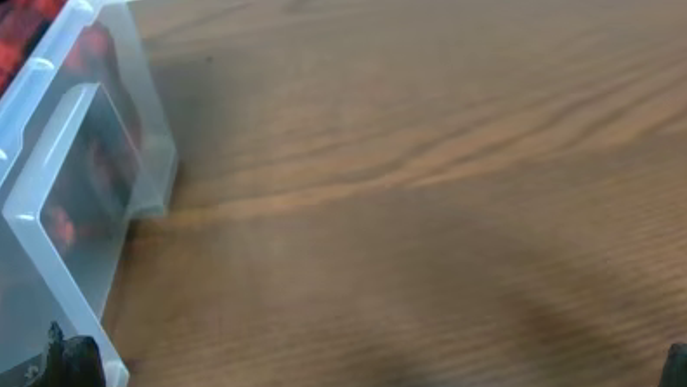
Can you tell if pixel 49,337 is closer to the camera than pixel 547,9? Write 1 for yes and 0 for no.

1

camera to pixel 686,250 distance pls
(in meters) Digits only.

0.265

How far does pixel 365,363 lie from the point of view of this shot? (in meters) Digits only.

0.258

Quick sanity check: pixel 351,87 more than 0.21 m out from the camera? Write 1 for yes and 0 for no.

1

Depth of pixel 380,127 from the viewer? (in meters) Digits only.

0.374

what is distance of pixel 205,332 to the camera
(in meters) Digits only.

0.287

